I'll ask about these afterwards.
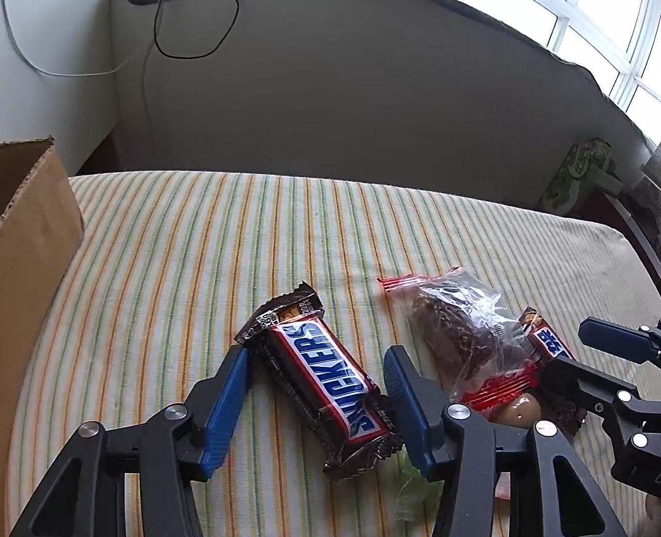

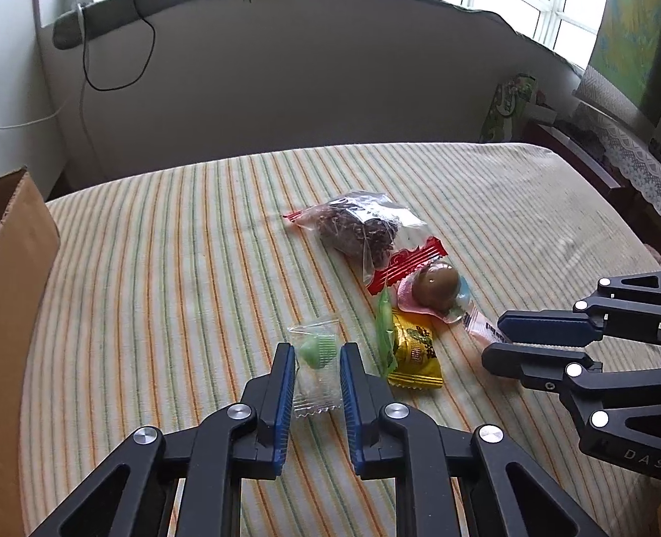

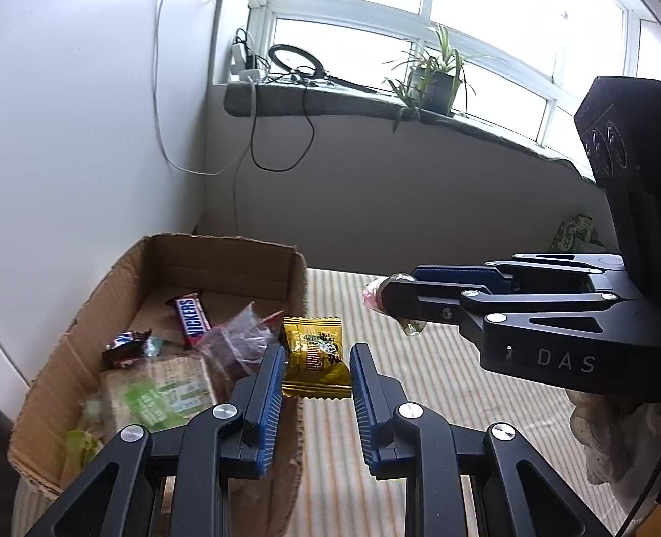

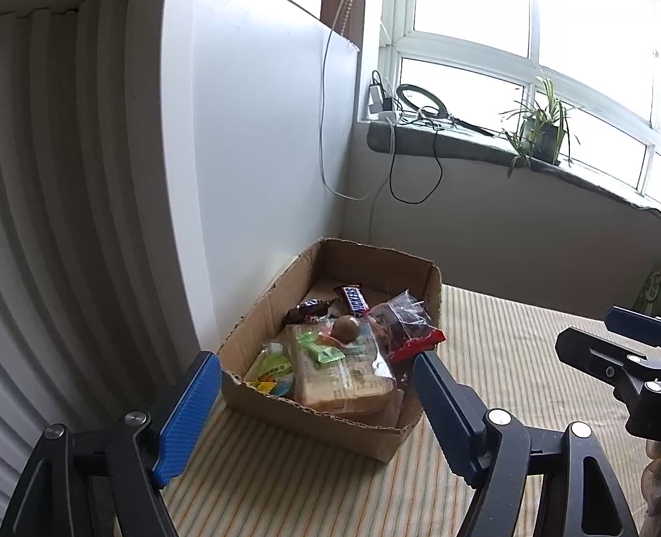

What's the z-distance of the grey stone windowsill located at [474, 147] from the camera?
approx. 26.8 inches
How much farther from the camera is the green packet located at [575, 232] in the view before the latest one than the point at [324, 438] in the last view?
22.3 inches
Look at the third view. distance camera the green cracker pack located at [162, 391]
approx. 6.7 inches
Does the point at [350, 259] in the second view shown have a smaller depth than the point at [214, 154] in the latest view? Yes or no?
yes
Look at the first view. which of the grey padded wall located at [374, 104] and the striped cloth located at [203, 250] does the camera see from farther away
the grey padded wall
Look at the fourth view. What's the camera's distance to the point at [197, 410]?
approx. 3.2 inches
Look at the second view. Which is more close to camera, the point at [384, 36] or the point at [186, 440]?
the point at [186, 440]
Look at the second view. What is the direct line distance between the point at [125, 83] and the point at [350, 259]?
approx. 22.3 inches
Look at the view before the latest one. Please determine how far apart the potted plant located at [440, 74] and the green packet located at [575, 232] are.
approx. 26.3 inches
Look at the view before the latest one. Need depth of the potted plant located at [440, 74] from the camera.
approx. 23.4 inches
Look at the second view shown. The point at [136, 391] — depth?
approx. 4.5 inches
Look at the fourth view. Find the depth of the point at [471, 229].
approx. 30.5 inches
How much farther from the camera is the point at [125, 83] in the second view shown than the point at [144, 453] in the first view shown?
13.8 inches
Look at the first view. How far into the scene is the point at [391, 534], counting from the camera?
approx. 3.4 inches
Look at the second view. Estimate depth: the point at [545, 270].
approx. 7.8 inches
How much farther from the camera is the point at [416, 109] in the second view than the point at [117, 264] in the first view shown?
21.4 inches
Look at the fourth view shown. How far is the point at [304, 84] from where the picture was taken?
approx. 15.7 inches
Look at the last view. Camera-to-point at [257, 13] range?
approx. 9.1 inches
